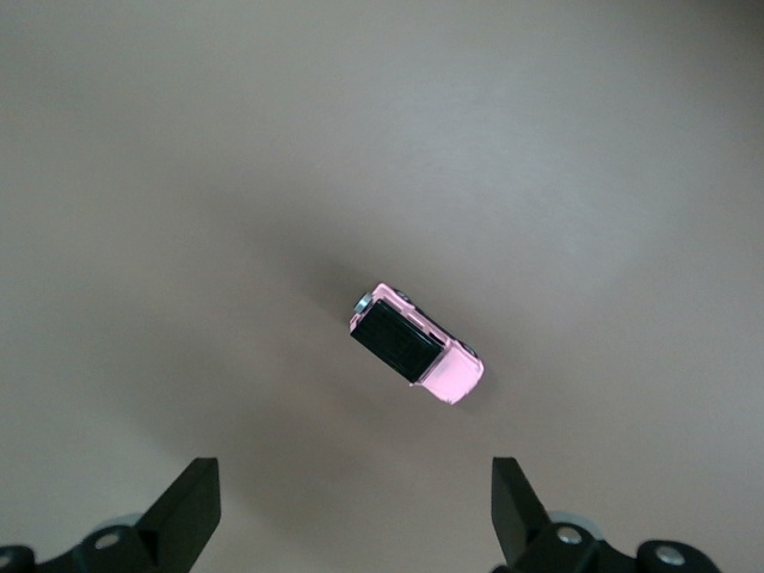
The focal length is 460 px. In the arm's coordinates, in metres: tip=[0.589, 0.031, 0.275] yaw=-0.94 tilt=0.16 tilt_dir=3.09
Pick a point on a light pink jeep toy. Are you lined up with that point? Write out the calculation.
Light pink jeep toy: pixel (388, 325)
Where the gripper would land: (402, 302)
Offset right in the picture: about -0.011 m
Offset up in the picture: about -0.015 m
Picture right, in the arm's axes = (cos(yaw), sin(yaw)) = (cos(-0.94), sin(-0.94)) = (0.590, -0.808)
Picture up, in the arm's axes = (-sin(yaw), cos(yaw)) = (0.808, 0.590)
Move = offset right * picture right + offset up * picture up = -0.011 * (0.590, -0.808) + (-0.015) * (0.808, 0.590) = (-0.019, 0.000) m
Target = tip + move = (0.589, 0.031) + (-0.019, 0.000) = (0.570, 0.031) m
Length of the move = sqrt((-0.019)^2 + 0.000^2) = 0.019 m
Lined up (within 0.02 m)? 0.019 < 0.02, so yes
